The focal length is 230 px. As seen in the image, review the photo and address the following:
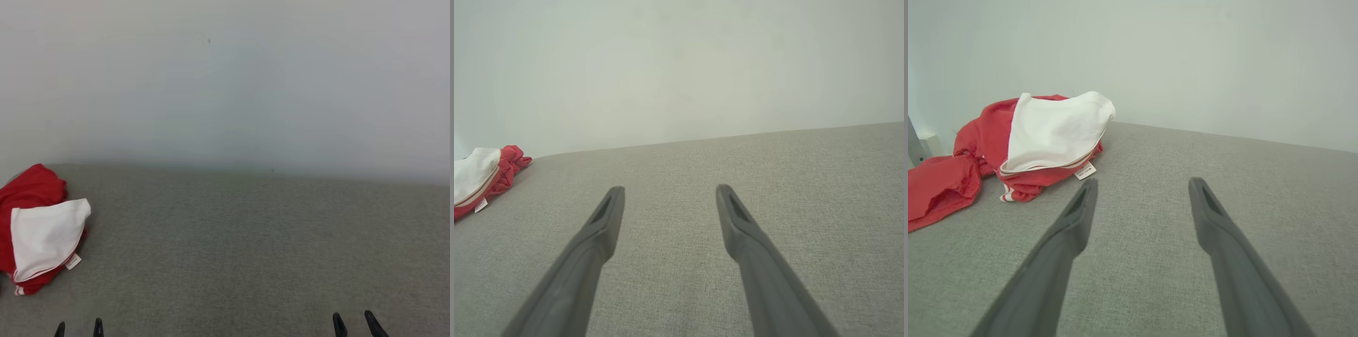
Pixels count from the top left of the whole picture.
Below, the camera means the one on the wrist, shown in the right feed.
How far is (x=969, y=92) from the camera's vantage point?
766 mm

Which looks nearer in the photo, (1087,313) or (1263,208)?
(1087,313)

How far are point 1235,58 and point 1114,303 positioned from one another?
620 millimetres

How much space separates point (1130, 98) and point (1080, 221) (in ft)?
2.070

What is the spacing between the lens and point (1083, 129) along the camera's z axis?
30.3cm

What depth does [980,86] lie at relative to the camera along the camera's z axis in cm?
74.7

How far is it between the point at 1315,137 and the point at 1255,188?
0.493 metres

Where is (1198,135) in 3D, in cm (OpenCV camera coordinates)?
(13.5, -6.9, 46.7)

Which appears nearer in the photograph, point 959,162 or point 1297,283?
point 1297,283

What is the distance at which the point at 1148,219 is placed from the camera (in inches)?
9.82

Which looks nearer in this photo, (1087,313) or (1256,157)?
(1087,313)

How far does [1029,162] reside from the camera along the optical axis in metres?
0.259

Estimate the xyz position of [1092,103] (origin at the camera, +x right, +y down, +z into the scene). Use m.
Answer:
(-0.055, -0.087, 0.312)

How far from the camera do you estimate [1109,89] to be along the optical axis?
2.205 feet

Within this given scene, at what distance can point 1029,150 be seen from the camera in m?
0.261

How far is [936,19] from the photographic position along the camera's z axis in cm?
67.2

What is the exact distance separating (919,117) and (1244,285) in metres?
1.185
